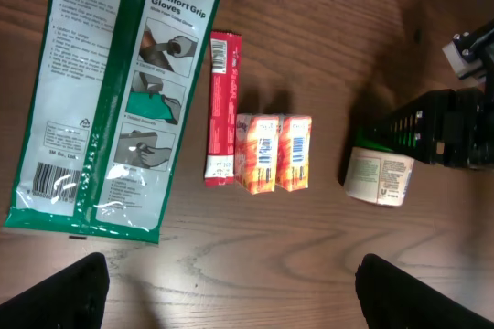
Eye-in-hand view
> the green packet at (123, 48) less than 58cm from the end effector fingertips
Yep
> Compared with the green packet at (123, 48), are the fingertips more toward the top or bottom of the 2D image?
Bottom
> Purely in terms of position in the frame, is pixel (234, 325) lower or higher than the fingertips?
Lower
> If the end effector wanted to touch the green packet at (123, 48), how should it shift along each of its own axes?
Left 9.4cm, up 5.0cm and forward 20.8cm
